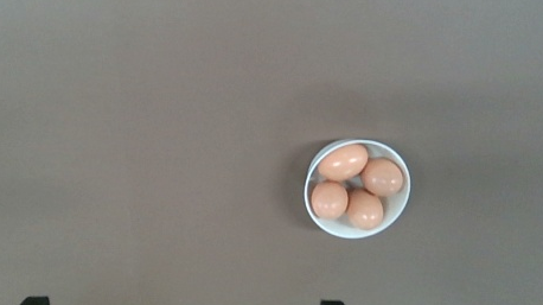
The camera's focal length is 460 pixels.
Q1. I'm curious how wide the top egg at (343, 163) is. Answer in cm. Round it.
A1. 4 centimeters or so.

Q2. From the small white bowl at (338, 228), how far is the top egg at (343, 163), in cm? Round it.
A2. Around 8 centimeters.

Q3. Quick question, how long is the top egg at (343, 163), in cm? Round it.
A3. I'd guess 6 centimeters.

